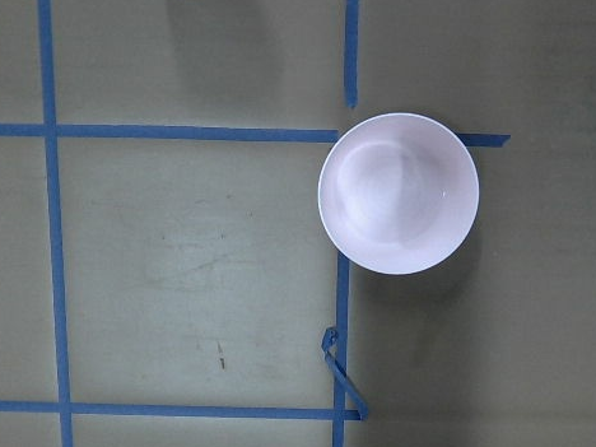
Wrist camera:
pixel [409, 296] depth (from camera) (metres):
0.488
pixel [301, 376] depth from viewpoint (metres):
0.505
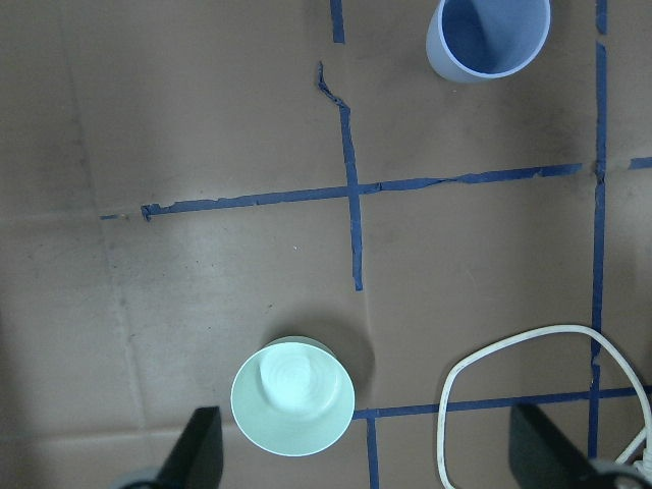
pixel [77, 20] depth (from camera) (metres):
0.424
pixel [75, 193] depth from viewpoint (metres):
0.457
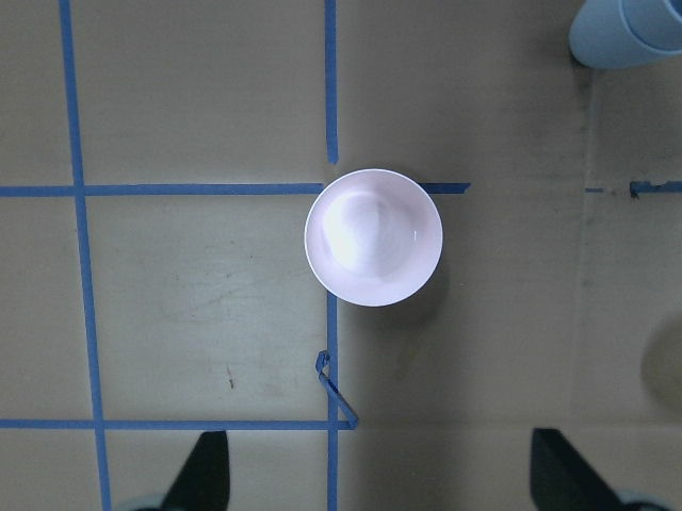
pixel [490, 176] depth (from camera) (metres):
0.458
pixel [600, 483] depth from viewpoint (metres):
0.113
